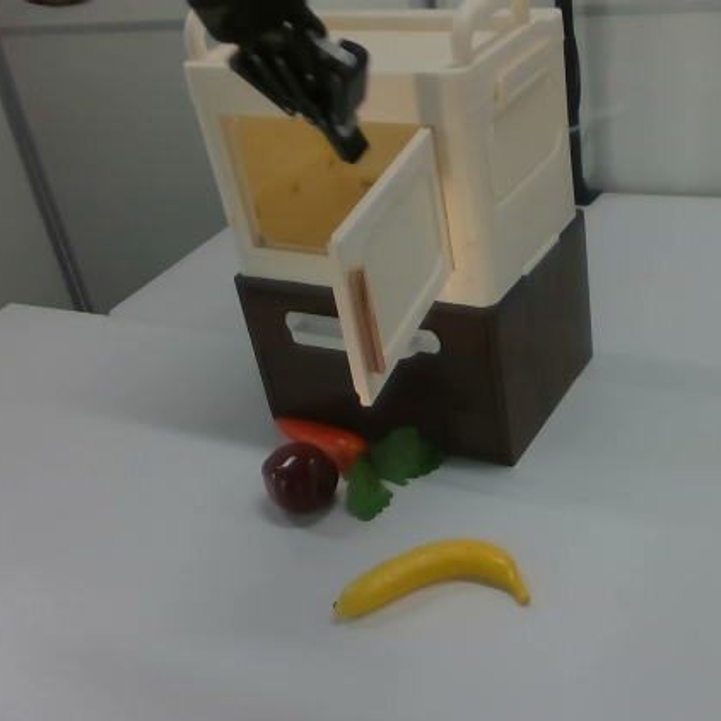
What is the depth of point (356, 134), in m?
0.750
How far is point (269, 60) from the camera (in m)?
0.704
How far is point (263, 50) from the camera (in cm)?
70.1
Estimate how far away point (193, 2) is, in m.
0.652
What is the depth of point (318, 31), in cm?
67.3
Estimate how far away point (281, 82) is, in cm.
71.5
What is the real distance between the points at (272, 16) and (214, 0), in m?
0.036
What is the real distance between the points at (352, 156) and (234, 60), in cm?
10.5
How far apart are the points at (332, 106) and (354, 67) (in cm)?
4.5
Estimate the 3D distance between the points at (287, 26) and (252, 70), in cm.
8.2
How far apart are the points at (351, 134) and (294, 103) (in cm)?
4.5
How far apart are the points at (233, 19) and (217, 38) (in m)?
0.028
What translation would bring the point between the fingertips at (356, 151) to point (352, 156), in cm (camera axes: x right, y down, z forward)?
-0.2, 0.6, -1.1
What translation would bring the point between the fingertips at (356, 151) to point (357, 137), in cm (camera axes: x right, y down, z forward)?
0.3, -0.5, -2.1
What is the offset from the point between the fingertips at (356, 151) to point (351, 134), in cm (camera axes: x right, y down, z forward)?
-0.1, -0.6, -2.7
